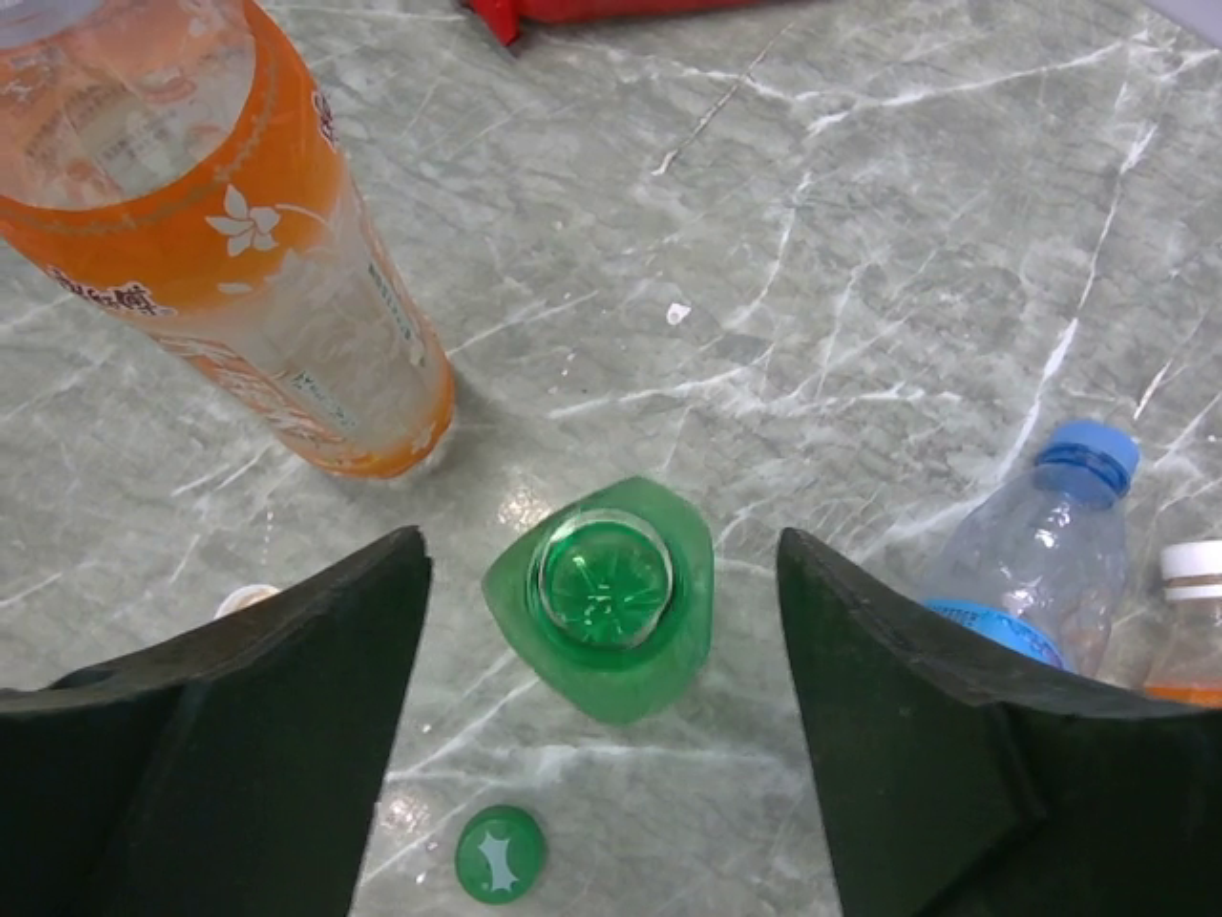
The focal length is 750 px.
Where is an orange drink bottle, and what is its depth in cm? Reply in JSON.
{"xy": [176, 182], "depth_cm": 12.5}
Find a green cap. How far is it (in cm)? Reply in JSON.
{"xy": [503, 845], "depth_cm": 25.5}
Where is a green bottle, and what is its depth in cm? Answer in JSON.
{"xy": [600, 597], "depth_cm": 13.7}
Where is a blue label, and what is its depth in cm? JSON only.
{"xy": [986, 616], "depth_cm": 22.9}
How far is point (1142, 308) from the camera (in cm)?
32.3
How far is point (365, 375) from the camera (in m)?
0.213
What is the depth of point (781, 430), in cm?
30.5
